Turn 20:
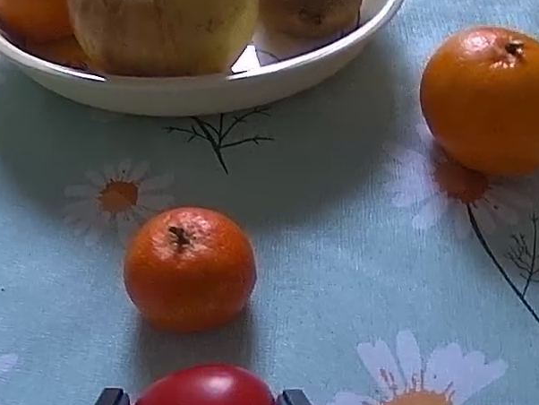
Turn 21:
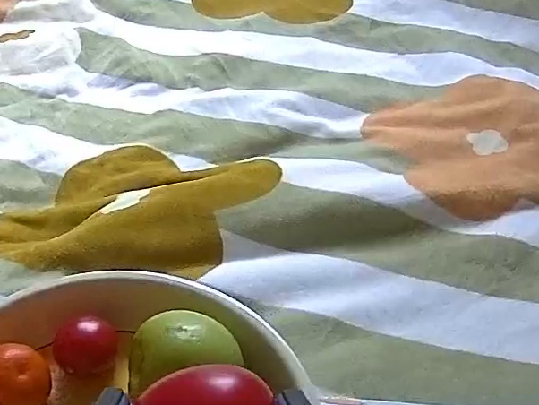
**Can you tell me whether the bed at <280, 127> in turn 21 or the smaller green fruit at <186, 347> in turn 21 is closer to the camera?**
smaller green fruit

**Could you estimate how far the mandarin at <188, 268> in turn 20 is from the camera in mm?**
188

